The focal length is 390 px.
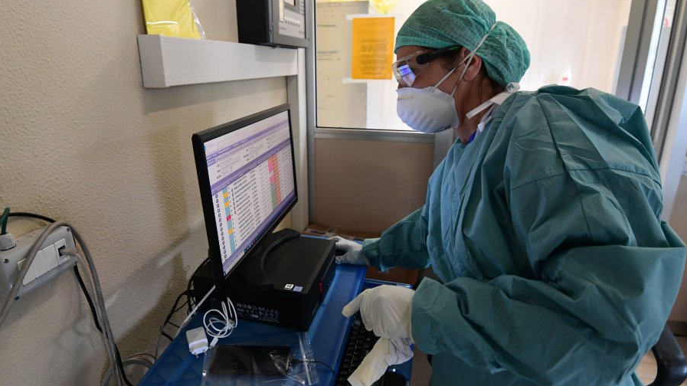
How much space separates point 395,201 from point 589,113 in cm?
122

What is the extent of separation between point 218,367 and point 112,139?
20.4 inches

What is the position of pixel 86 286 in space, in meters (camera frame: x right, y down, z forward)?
(-0.51, 0.18, 0.79)

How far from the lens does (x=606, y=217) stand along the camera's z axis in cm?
58

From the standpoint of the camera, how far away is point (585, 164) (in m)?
0.63

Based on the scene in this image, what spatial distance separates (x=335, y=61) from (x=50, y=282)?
4.73 ft

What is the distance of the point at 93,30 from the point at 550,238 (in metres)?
0.90

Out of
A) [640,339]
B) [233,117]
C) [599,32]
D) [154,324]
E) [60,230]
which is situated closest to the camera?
[640,339]

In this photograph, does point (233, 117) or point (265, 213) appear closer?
point (265, 213)

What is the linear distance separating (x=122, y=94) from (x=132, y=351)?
1.98 ft

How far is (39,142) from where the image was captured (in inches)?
26.4

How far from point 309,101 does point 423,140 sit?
572 millimetres

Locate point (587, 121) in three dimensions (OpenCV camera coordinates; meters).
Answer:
(0.46, -0.13, 0.72)

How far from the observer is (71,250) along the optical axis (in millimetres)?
717

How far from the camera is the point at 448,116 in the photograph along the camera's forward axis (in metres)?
1.01

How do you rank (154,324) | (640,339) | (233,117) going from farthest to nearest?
(233,117) > (154,324) > (640,339)

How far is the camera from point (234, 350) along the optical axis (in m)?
0.87

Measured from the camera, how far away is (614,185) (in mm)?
620

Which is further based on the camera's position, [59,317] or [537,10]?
[537,10]

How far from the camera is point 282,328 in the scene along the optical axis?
0.95m

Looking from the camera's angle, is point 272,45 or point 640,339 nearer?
point 640,339

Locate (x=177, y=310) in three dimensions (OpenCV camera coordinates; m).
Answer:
(-0.46, 0.32, 1.10)

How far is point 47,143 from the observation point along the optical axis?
27.0 inches
